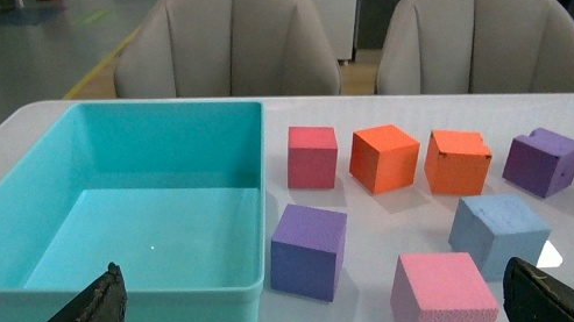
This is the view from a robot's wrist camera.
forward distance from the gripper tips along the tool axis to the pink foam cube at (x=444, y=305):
0.164 m
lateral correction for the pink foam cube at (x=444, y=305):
right by 0.126 m
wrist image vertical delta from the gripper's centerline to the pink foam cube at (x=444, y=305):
down by 0.188 m
